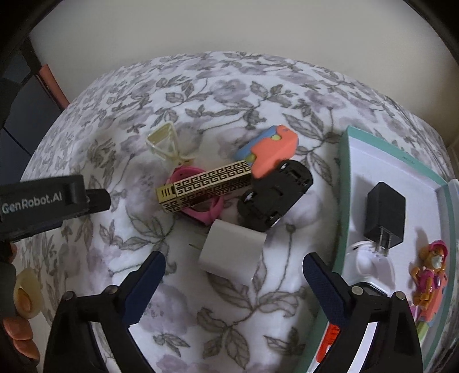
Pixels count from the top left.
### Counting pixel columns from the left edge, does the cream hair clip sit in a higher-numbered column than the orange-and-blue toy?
no

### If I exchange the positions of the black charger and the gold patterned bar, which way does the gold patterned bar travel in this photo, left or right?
right

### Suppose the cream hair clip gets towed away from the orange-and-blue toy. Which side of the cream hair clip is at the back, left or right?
right

